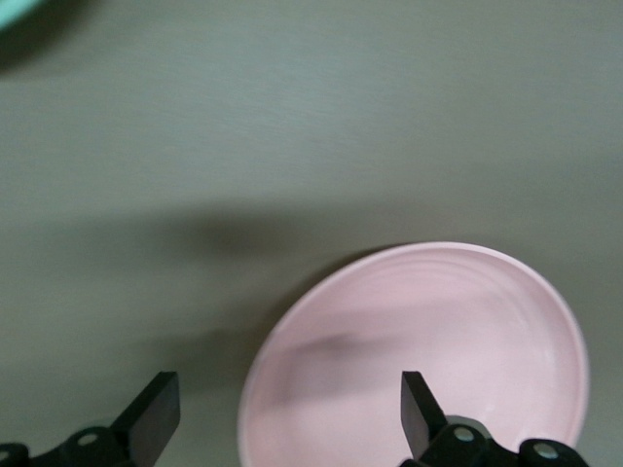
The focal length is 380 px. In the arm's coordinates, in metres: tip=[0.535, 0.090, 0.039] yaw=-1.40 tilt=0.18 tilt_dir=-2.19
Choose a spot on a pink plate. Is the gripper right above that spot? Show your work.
Pink plate: at (459, 313)
Spot straight below the gripper: (286, 343)
Offset right in the image ≈ 0.100 m
Offset up in the image ≈ 0.005 m
Image right, in the arm's axes = (cos(yaw), sin(yaw)) = (cos(-1.40), sin(-1.40)) = (0.170, -0.985)
Image up, in the arm's axes = (-sin(yaw), cos(yaw)) = (0.985, 0.170)
Move = offset right · image right + offset up · image up = 0.100 · (0.170, -0.985) + 0.005 · (0.985, 0.170) = (0.022, -0.098) m
New position = tip + move = (0.535, 0.090) + (0.022, -0.098) = (0.557, -0.008) m
Distance to move = √(0.022² + (-0.098)²) = 0.100 m
Lined up (within 0.02 m)? 0.100 ≥ 0.02, so no
